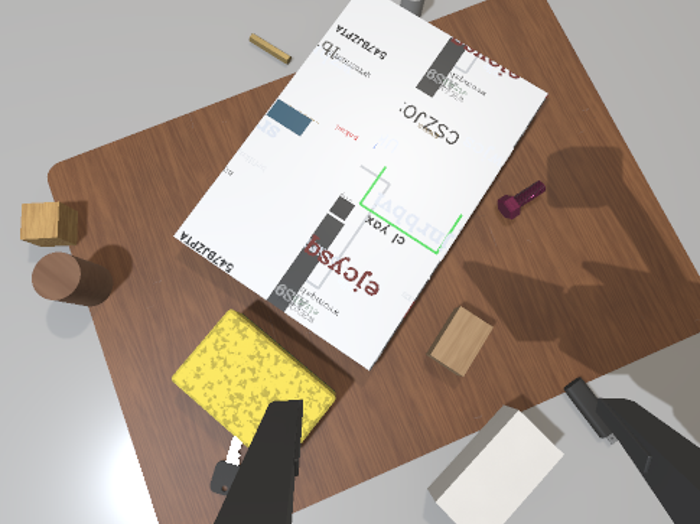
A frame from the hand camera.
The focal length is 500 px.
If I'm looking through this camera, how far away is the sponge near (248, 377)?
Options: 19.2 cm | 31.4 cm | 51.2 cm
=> 31.4 cm
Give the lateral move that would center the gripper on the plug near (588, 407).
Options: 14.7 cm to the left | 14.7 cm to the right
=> 14.7 cm to the right
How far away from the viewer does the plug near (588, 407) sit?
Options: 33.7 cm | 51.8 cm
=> 33.7 cm
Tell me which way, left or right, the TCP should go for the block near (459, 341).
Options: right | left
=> right
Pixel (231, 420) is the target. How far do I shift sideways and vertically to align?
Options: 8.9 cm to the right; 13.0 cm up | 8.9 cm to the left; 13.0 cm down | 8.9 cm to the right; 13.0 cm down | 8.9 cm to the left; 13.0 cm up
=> 8.9 cm to the left; 13.0 cm down
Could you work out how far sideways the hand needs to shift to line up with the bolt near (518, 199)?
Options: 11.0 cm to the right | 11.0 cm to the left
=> 11.0 cm to the right
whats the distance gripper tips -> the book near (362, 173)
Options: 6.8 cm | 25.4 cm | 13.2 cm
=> 25.4 cm
